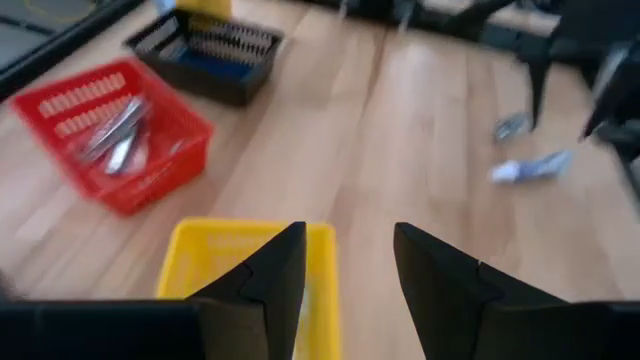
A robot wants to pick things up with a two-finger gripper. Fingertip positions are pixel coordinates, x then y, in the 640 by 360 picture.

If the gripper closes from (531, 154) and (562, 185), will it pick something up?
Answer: Yes

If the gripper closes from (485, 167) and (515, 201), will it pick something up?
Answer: No

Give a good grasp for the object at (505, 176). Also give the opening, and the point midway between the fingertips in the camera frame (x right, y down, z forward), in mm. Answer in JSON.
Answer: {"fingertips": [[524, 160], [550, 187]], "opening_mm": 43, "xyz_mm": [250, -11, 374]}

